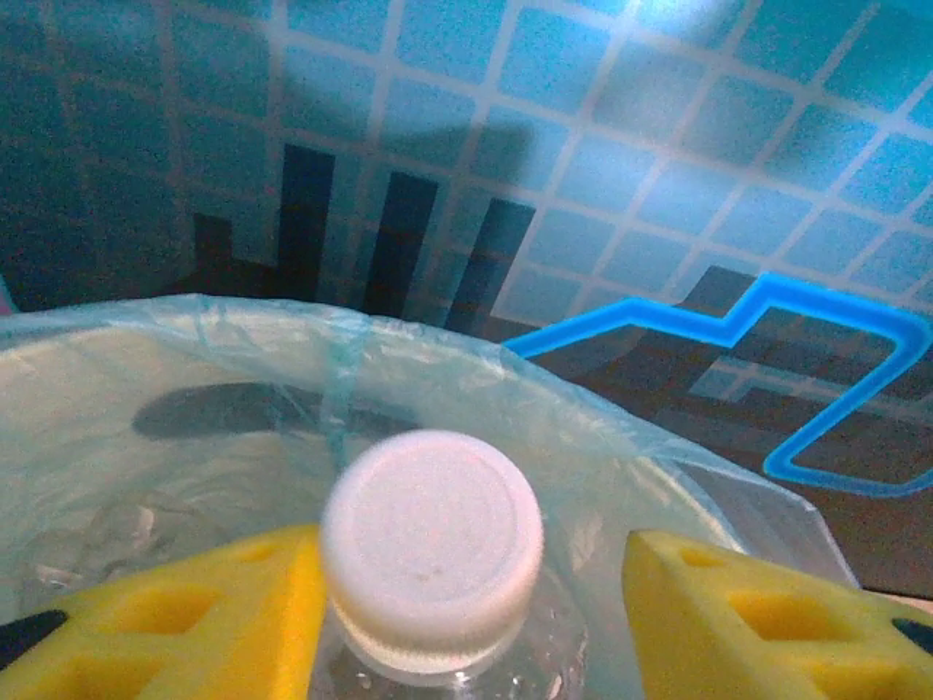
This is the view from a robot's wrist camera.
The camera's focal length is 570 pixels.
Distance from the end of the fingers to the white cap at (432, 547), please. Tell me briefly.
Distance from the claw tips to the white cap at (432, 547) is estimated at 0.6 in.

